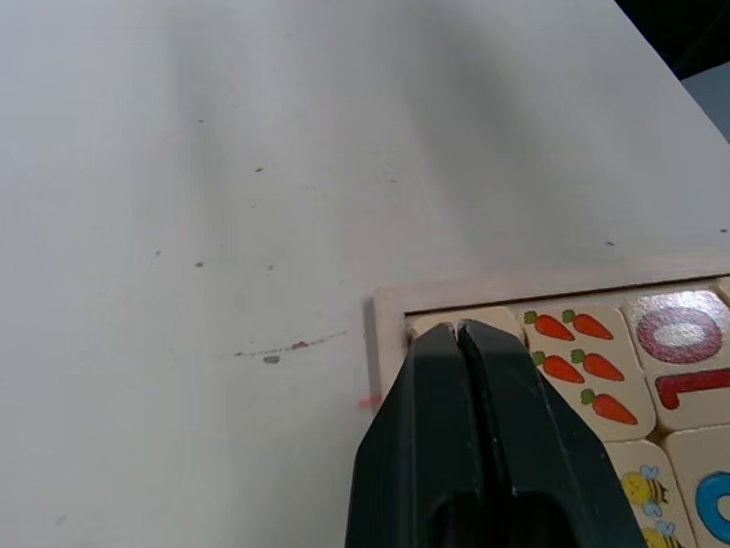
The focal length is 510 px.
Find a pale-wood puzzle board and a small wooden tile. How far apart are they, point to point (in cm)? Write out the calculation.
Pale-wood puzzle board: at (655, 349), depth ≈ 12.8 cm
Small wooden tile: at (703, 383), depth ≈ 12.4 cm
Gap across the image ≈ 1.2 cm
Depth gap = 12.8 − 12.4 = 0.4 cm
Total distance = √(gap across the image² + depth gap²) = √(1.2² + 0.4²) = 1.3 cm
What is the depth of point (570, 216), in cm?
15.3
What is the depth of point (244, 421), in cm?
12.5
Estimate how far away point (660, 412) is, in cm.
12.1
